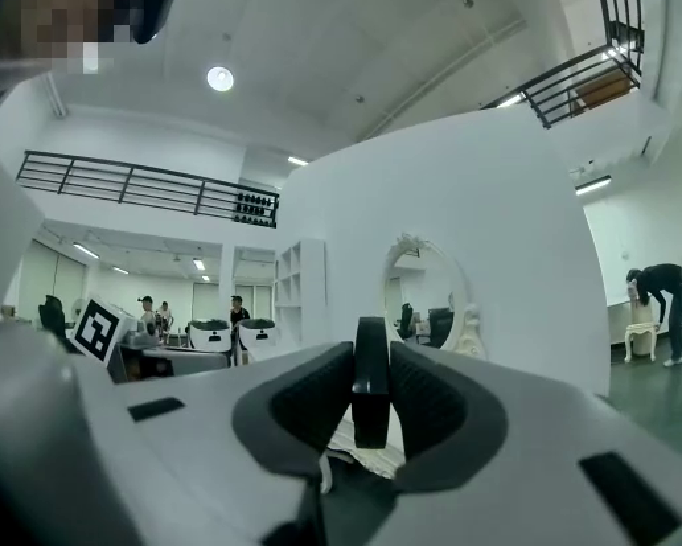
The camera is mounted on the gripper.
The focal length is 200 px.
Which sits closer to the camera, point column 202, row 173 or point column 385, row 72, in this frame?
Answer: point column 385, row 72
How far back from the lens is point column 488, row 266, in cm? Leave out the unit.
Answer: 71.3
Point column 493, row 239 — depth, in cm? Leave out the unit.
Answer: 69.1
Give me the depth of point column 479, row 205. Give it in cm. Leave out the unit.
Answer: 74.0
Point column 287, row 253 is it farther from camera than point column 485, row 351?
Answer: Yep.
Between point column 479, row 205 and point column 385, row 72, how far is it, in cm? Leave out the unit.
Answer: 441.9
